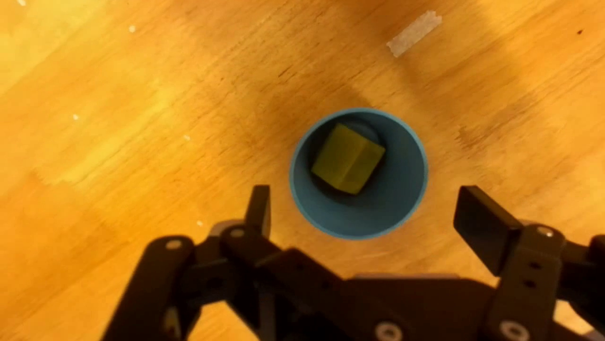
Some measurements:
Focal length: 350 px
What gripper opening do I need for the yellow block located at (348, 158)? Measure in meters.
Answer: 0.040 m
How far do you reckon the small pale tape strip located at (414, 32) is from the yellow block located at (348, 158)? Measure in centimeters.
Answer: 10.6 cm
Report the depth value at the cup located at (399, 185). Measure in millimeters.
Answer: 222 mm
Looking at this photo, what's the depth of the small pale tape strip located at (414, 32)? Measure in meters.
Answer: 0.254 m
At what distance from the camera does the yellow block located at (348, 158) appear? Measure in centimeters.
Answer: 24.1 cm
